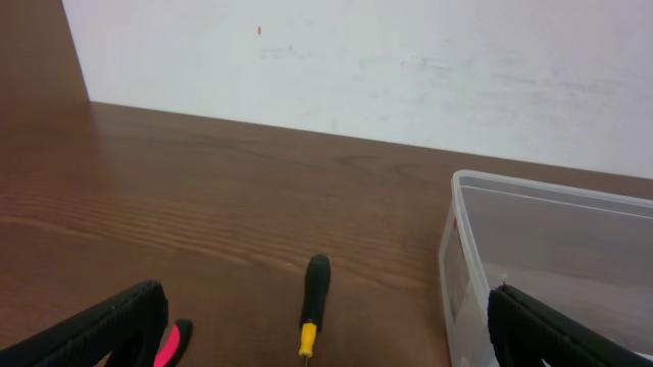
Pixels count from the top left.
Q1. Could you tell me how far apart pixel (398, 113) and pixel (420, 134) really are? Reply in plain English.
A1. The actual distance between pixel (398, 113) and pixel (420, 134) is close to 5.6cm.

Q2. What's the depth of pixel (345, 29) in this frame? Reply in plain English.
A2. Pixel (345, 29) is at a depth of 52.0cm.

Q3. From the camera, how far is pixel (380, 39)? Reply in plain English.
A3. Pixel (380, 39) is at a depth of 52.0cm.

